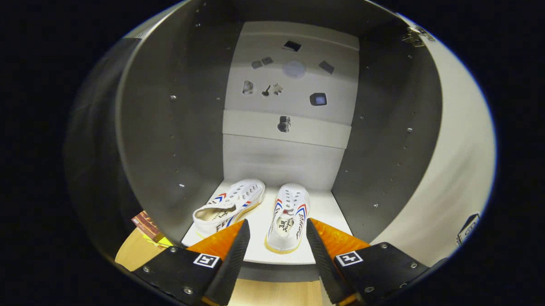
What depth does the camera see the spot at pixel (215, 79) at? -> 26.6 centimeters
The spot at pixel (319, 96) is how far from the white back panel near (284, 160)? -> 21.2 centimeters
Not the pixel distance, the real one: how far is the white bottom shelf near (323, 206) from the spot at pixel (286, 77)? -> 38.9 centimeters
ok so the spot at pixel (319, 96) and the white back panel near (284, 160), which one is further away from the camera in this shot -> the white back panel near (284, 160)
Between the white bottom shelf near (323, 206) and the spot at pixel (155, 183), what's closest to the camera? -> the spot at pixel (155, 183)
Camera-to-spot at pixel (232, 180) range? -> 42.9 centimeters
Tell me the distance from the viewpoint to the spot at pixel (286, 77). -> 32.3 centimeters
